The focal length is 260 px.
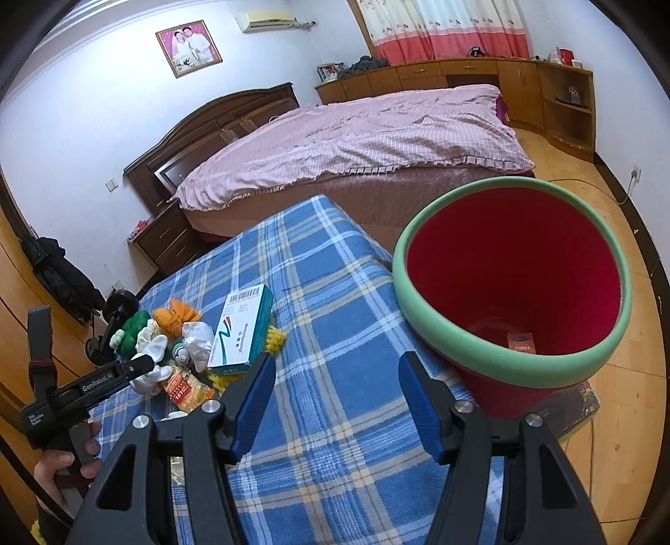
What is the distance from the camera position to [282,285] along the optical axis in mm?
290

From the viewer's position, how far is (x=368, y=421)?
0.158 meters

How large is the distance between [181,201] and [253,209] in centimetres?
82.5

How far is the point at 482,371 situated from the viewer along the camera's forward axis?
0.132 metres

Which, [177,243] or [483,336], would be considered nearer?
[483,336]

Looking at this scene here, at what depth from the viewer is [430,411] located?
0.077 meters

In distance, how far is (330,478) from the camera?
0.137 metres

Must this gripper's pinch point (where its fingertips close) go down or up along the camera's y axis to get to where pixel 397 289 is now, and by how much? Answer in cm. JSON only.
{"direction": "up", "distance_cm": 3.8}

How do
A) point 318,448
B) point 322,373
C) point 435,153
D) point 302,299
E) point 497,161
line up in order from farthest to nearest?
point 435,153, point 497,161, point 302,299, point 322,373, point 318,448

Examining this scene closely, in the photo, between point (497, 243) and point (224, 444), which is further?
point (497, 243)

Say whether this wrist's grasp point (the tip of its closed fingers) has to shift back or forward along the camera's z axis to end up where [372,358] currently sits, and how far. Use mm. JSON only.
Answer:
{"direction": "forward", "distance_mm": 61}

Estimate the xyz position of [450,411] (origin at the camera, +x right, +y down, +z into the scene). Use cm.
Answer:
(3.8, 4.0, 7.3)

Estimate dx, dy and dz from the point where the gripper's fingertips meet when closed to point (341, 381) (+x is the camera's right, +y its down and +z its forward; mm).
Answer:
(3, 32, 58)

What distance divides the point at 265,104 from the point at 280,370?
2885 mm

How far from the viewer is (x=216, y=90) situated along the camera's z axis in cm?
169.7

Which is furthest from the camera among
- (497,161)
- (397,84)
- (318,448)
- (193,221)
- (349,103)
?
(397,84)

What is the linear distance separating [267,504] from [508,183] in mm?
391

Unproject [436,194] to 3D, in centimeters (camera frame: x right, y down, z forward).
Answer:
(26.8, -25.9, 61.5)

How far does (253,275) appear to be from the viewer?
332 millimetres

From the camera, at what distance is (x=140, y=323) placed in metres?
0.331

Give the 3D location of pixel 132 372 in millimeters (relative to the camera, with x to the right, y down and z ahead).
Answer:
(-201, 80, 186)

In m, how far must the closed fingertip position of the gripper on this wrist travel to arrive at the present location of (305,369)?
0.085

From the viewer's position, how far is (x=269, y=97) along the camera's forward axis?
2.126 m

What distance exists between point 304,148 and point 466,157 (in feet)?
2.404

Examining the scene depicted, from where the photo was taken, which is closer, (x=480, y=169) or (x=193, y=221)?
(x=480, y=169)

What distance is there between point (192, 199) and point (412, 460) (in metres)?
1.754

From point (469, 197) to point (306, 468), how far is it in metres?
0.314
